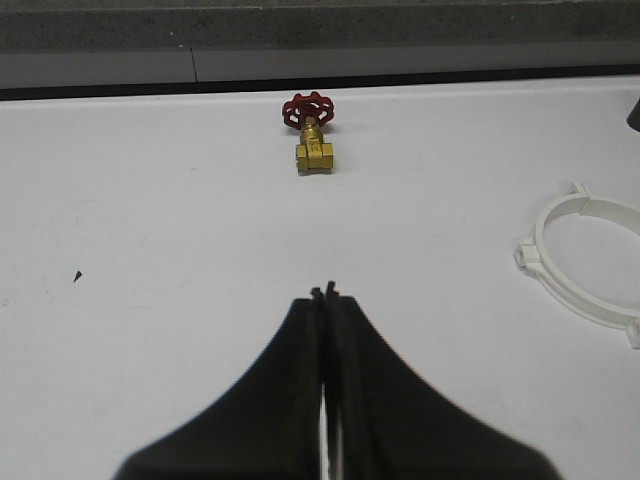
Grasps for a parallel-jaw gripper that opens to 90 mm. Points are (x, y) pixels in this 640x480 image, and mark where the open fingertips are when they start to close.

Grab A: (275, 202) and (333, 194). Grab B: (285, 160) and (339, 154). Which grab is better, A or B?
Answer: B

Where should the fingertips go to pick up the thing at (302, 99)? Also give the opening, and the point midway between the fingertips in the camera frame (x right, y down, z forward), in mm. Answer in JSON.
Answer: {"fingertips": [[290, 138], [332, 135]], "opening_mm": 41, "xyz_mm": [-9, -78, 476]}

